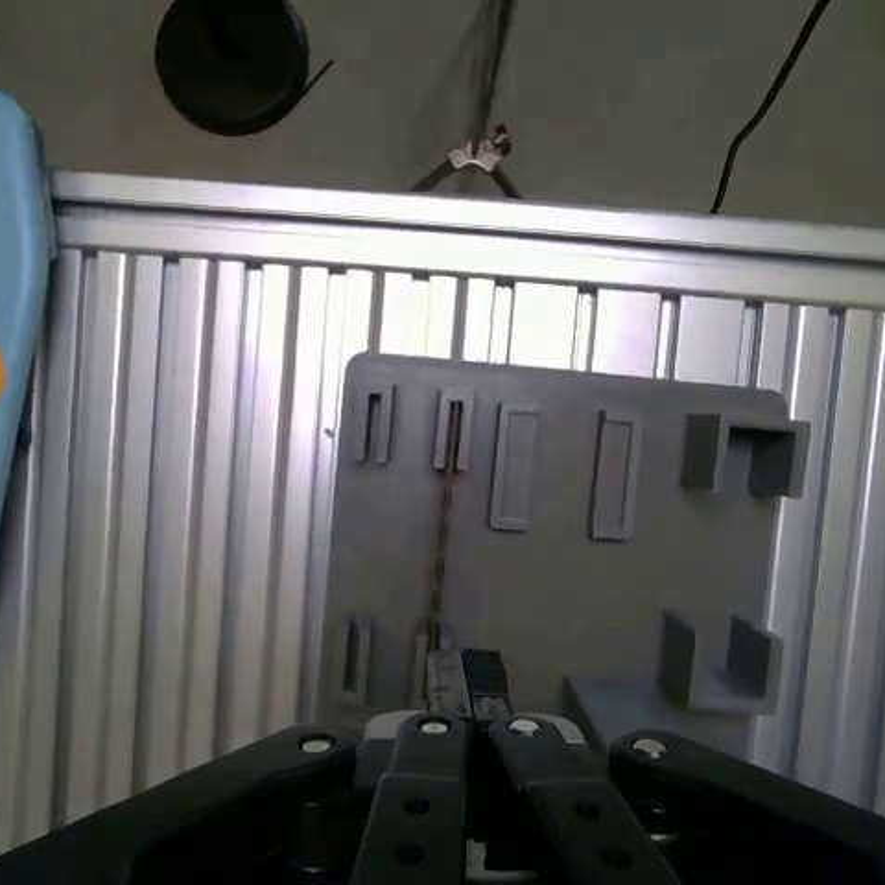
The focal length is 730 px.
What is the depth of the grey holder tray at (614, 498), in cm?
34.6
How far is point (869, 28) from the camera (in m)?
1.100
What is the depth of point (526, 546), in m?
0.341
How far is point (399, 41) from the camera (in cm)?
112.7
